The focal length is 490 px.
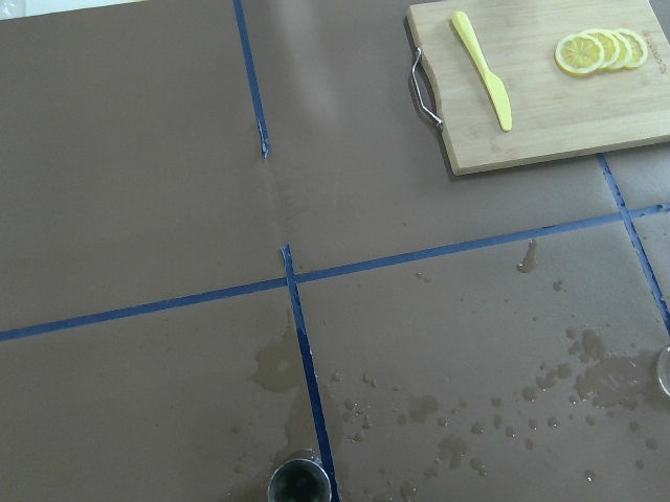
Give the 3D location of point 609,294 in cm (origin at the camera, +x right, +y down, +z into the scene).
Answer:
(30.7, 4.6, 54.5)

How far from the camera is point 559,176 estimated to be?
1.919 ft

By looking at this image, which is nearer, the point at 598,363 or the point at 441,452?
the point at 441,452

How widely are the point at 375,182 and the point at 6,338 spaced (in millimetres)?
427

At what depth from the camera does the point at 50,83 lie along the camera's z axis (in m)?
0.585

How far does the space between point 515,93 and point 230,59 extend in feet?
1.163

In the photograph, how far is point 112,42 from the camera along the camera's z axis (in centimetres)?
60.6

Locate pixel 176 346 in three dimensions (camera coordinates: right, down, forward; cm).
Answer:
(-16.5, 9.6, 50.4)

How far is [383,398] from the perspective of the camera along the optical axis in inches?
19.67

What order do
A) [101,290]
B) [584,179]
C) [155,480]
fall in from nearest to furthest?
[155,480] < [101,290] < [584,179]

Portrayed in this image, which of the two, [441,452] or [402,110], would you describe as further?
[402,110]

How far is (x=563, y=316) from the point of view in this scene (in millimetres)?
535

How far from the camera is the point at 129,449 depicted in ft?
1.553

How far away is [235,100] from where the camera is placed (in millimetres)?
592

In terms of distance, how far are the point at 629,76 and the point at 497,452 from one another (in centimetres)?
48.8

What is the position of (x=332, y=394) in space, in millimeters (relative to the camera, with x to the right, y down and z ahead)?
(-3, 145, 498)

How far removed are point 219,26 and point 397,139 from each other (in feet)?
0.893

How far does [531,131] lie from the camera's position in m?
0.582

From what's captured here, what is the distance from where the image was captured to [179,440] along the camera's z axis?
478 millimetres

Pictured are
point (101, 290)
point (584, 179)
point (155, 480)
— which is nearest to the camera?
point (155, 480)

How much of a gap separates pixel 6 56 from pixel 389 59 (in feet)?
1.553

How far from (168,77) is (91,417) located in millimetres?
397

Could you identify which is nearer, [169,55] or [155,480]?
[155,480]
